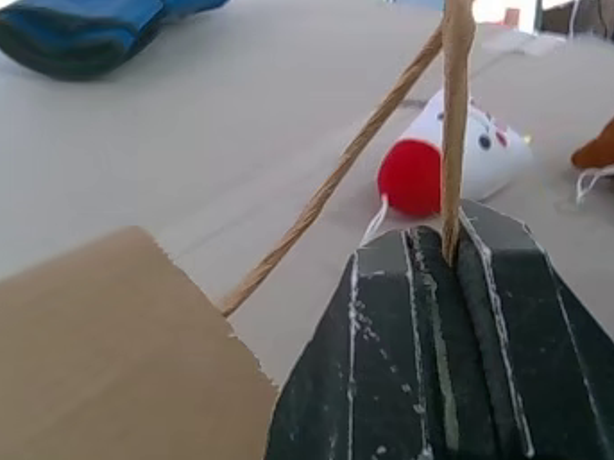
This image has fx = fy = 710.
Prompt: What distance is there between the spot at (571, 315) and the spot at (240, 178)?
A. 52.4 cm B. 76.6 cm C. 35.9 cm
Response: C.

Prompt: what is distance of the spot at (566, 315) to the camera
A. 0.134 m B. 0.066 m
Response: B.

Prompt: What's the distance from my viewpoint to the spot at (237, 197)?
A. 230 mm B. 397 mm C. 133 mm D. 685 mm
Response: B.

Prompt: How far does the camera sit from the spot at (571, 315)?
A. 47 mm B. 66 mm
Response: B.

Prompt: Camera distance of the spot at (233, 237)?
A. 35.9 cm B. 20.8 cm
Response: A.

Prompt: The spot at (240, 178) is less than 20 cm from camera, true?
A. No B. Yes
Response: A.

